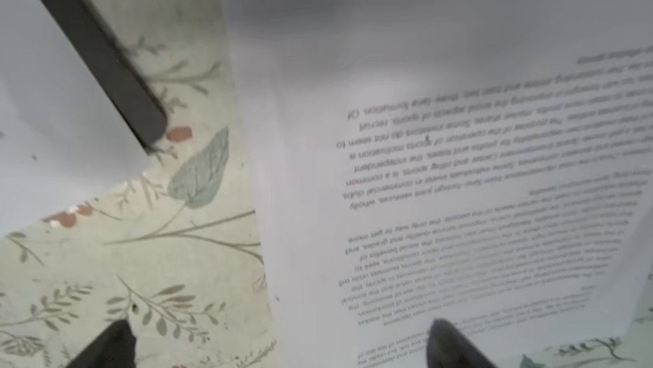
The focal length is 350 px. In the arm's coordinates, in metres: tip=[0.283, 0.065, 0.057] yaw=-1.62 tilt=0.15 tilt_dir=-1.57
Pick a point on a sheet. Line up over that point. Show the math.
Sheet: at (512, 28)
Where the gripper would land: (264, 222)
Offset right in the picture ~ 0.085 m
Offset up in the picture ~ 0.067 m
Picture right, in the arm's axes = (cos(yaw), sin(yaw)) = (cos(-1.62), sin(-1.62)) = (-0.049, -0.999)
Picture up, in the arm's axes = (-sin(yaw), cos(yaw)) = (0.999, -0.049)
Move = offset right * picture right + offset up * picture up = 0.085 * (-0.049, -0.999) + 0.067 * (0.999, -0.049) = (0.063, -0.088) m
Goal = tip + move = (0.283, 0.065) + (0.063, -0.088) = (0.346, -0.023) m
Length of the move = sqrt(0.063**2 + (-0.088)**2) = 0.108 m
Lined up before the move (within 0.02 m)? 0.108 >= 0.02, so no
